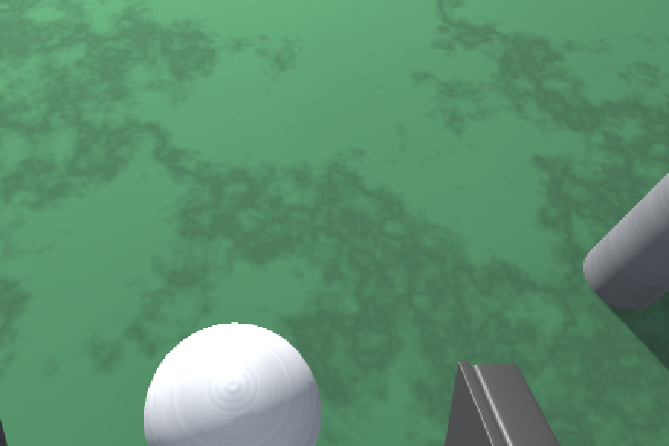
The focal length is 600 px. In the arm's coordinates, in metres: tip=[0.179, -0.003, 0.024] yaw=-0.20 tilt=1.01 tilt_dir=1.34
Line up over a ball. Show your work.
Ball: pixel (232, 416)
Going straight down, the gripper lands at: (227, 426)
Gap right in the picture ≈ 0.001 m
Gap up in the picture ≈ 0.002 m
Picture right, in the arm's axes = (cos(yaw), sin(yaw)) = (cos(-0.20), sin(-0.20)) = (0.980, -0.199)
Picture up, in the arm's axes = (-sin(yaw), cos(yaw)) = (0.199, 0.980)
Move = gap right × picture right + gap up × picture up = 0.001 × (0.980, -0.199) + 0.002 × (0.199, 0.980) = (0.001, 0.002) m
New position = tip + move = (0.179, -0.003) + (0.001, 0.002) = (0.180, -0.001) m
Length of the move = √(0.001² + 0.002²) = 0.002 m
Lined up before moving (within 0.02 m)? 0.002 < 0.02, so yes
